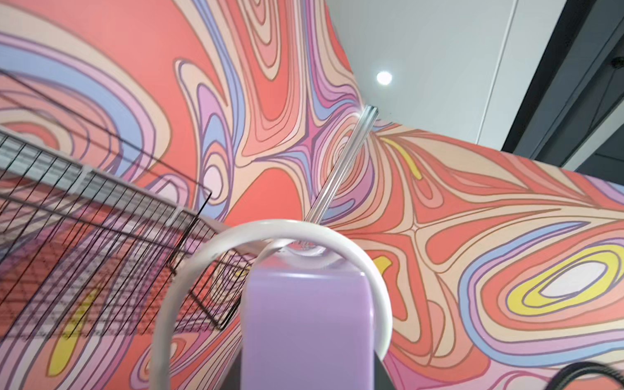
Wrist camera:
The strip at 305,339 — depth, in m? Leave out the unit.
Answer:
0.067
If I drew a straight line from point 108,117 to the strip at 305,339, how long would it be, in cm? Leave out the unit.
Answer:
39.3
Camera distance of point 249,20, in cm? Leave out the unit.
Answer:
45.9
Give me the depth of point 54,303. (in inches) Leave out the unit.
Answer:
14.2
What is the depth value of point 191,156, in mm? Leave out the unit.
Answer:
455
